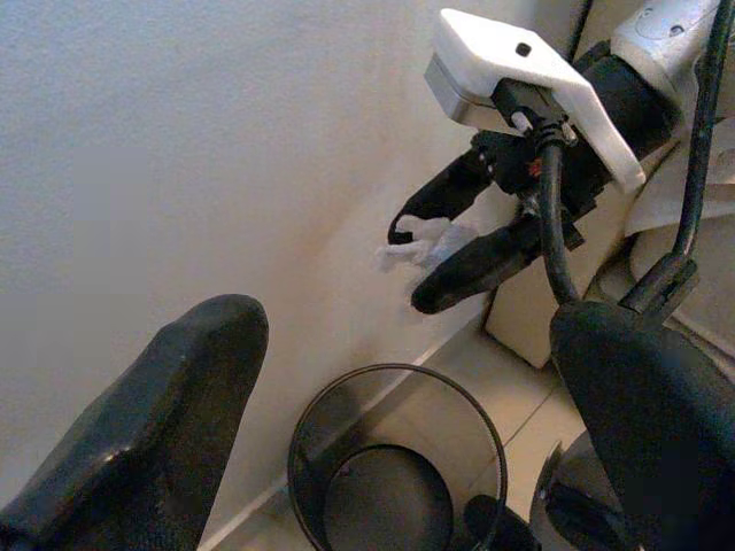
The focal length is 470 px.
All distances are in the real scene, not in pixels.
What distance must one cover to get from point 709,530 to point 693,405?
0.016 m

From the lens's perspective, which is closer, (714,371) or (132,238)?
(714,371)

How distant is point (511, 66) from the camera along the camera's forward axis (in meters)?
0.149

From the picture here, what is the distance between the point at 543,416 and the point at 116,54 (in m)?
0.849

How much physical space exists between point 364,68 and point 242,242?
0.165 meters

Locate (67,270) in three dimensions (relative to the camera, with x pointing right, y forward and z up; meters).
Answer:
(-0.184, 0.278, 0.002)

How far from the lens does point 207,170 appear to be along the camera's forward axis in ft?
1.014

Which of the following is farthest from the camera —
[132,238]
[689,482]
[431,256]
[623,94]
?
[132,238]

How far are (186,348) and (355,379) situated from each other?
2.092ft

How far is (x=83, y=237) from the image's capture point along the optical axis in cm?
27.3

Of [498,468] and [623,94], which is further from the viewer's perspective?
[498,468]

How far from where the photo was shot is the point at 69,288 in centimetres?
28.6

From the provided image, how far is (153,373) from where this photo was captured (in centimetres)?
6.5

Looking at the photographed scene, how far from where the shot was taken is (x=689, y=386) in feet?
0.213

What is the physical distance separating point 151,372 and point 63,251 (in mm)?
255

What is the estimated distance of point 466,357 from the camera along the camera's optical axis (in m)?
0.900

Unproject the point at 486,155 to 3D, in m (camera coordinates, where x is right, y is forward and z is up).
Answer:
(0.051, 0.208, 0.053)

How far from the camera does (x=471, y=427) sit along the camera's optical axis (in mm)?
675

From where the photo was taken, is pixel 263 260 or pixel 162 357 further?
pixel 263 260

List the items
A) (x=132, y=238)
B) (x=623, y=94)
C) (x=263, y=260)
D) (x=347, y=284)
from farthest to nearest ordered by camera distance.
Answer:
(x=347, y=284)
(x=263, y=260)
(x=132, y=238)
(x=623, y=94)

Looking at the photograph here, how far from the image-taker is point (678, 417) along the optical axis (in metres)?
0.066

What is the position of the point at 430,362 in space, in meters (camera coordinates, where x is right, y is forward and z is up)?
(0.109, 0.876, -0.165)

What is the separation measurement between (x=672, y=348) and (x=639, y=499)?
0.99 inches
